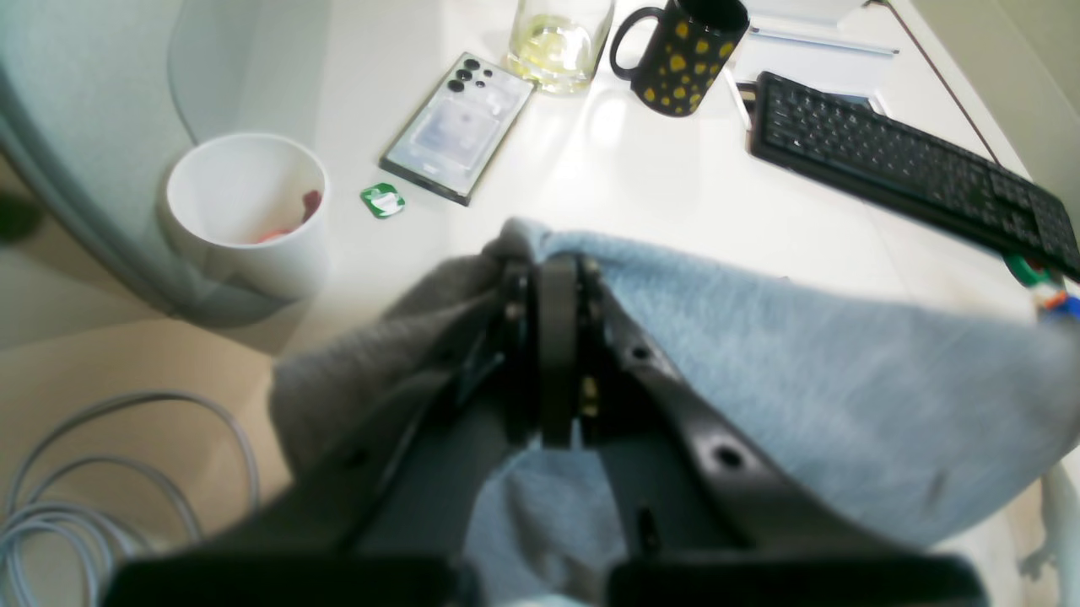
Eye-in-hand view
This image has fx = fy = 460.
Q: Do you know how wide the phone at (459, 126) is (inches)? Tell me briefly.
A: Around 3.1 in, I'd say.
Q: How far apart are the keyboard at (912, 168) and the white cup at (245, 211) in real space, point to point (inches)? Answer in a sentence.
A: I get 26.0 in.
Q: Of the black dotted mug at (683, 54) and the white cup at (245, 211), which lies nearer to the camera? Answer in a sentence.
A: Pretty sure it's the white cup.
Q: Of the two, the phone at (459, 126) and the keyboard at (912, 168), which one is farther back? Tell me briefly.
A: Farther: the keyboard
